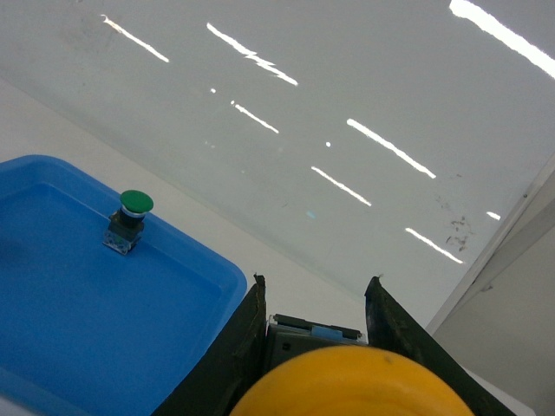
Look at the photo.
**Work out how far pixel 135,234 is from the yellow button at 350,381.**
About 15.8 in apart.

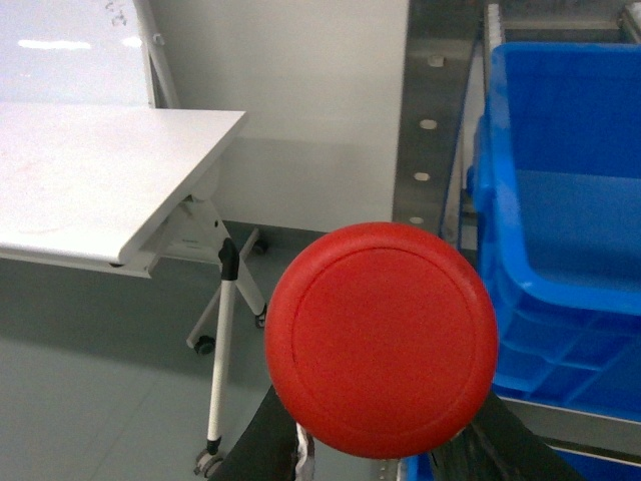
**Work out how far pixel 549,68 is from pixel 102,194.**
About 26.7 in apart.

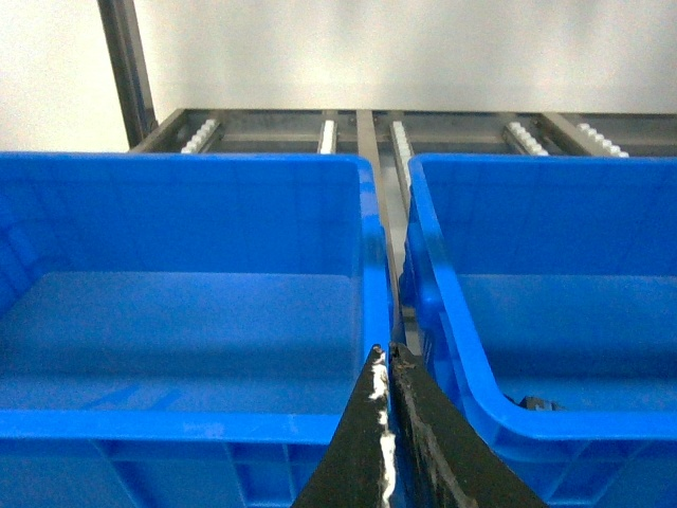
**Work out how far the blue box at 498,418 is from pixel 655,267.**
About 18.6 in apart.

